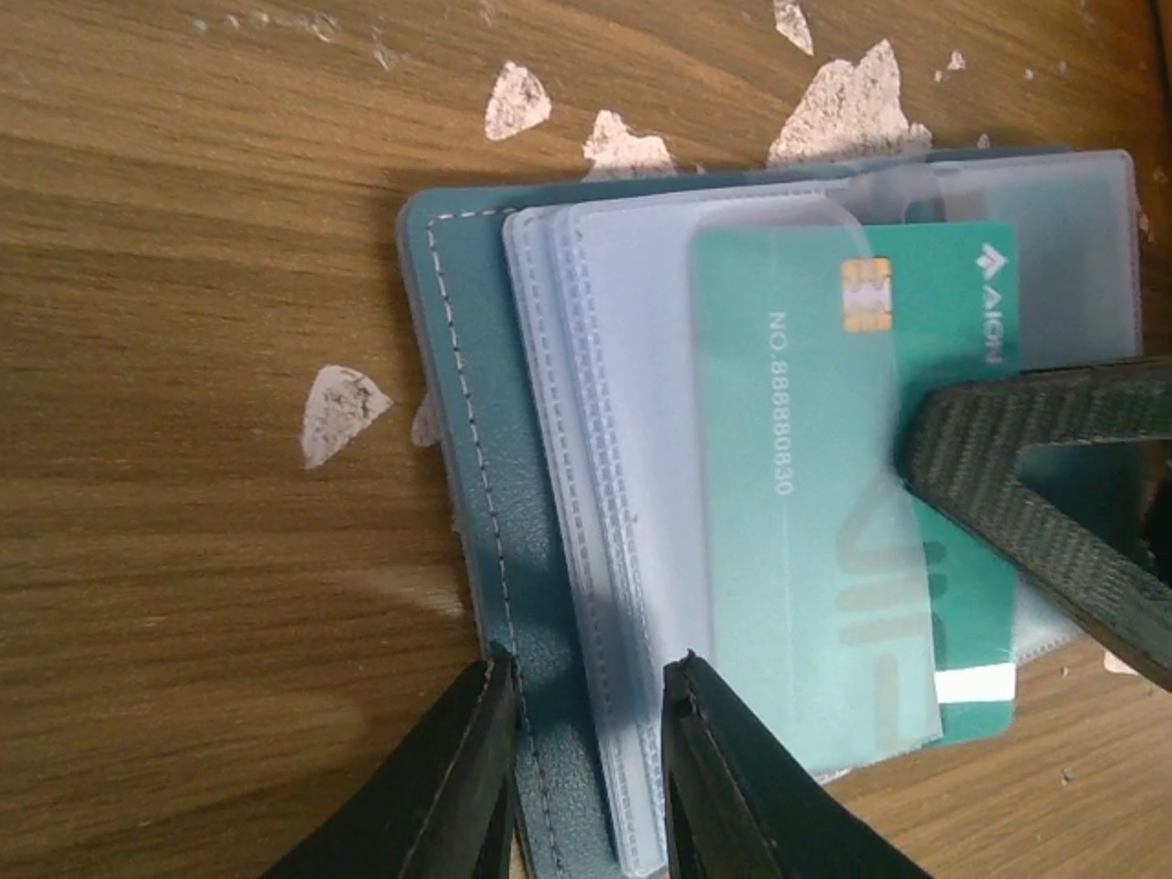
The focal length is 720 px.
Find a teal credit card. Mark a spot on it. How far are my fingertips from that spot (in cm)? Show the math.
Where the fingertips would meet: at (588, 704), depth ≈ 9.5 cm
Teal credit card: at (865, 614), depth ≈ 11.8 cm
Ahead = object depth − fingertip depth = 11.8 − 9.5 = 2.3 cm
Right of the fingertips ≈ 4.6 cm
Down from the fingertips ≈ -0.7 cm
Straight-line distance = √(ahead² + right² + down²) = √(2.3² + 4.6² + (-0.7)²) = 5.2 cm
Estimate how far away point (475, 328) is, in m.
0.09
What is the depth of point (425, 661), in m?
0.09
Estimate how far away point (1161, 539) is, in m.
0.13
